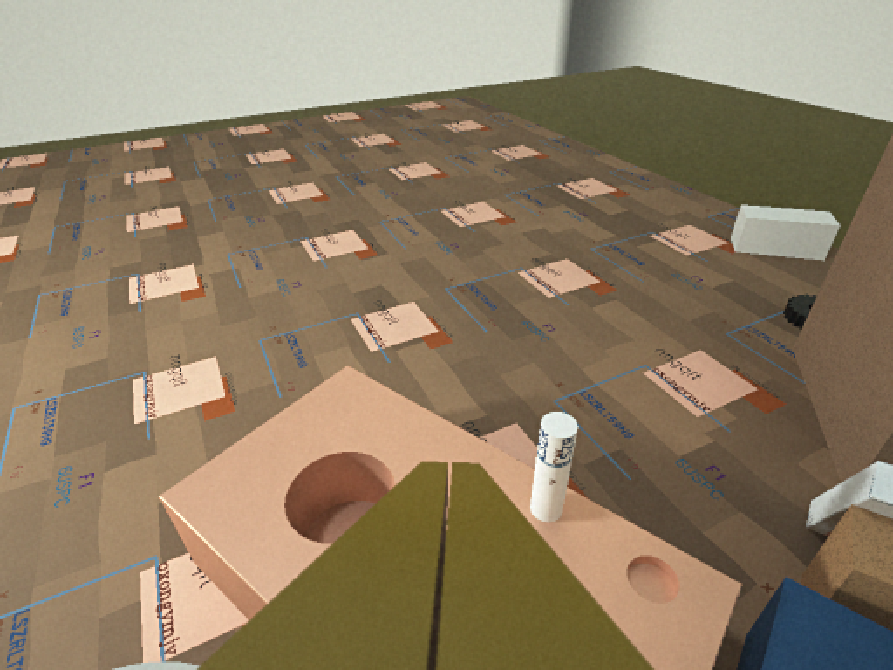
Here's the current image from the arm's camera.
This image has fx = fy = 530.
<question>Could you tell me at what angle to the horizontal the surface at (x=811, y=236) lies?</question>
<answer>90°</answer>
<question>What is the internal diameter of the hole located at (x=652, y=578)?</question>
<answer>2 cm</answer>
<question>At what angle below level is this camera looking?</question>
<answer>36°</answer>
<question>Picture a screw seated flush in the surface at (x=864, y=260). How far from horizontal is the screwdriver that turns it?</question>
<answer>0°</answer>
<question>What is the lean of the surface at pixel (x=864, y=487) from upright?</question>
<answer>0°</answer>
